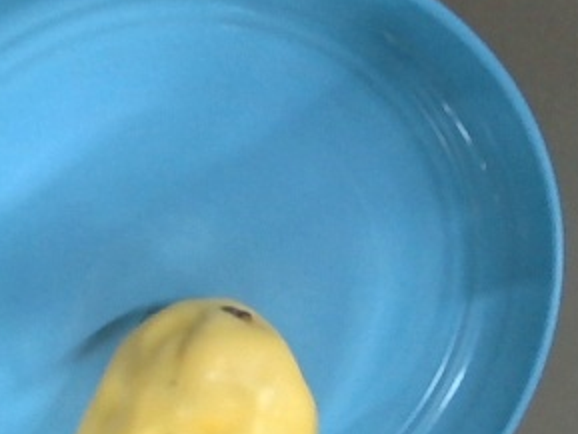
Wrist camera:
In this picture, how far from the camera is the spot at (387, 393) in centimeters? Answer: 23.8
In this picture, how far from the camera is the spot at (475, 309) in centimeters? Answer: 22.9
In this picture, how far from the camera is the spot at (273, 353) in centimeters? Answer: 18.5
In this picture, how far from the camera is the spot at (441, 191) in centimeters? Answer: 21.5
In this picture, how far from the camera is the spot at (155, 347) in centimeters? Answer: 18.6
In this picture, how far from the camera is the spot at (391, 373) in centimeters? Answer: 23.6
How far into the scene is the spot at (413, 407), counting from the camera in centimeters? Answer: 24.0
